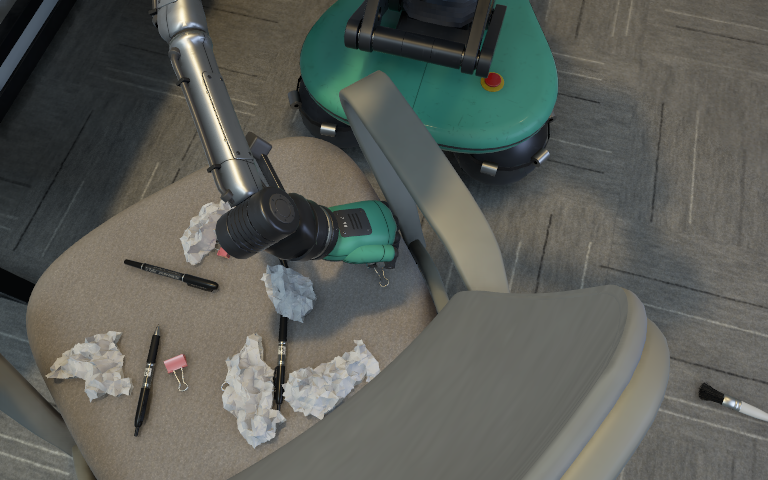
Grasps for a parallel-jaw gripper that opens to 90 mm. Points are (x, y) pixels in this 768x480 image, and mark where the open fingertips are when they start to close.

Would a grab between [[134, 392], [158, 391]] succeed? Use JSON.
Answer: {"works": true}

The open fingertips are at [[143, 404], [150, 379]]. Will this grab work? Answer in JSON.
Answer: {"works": false, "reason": "too_narrow"}

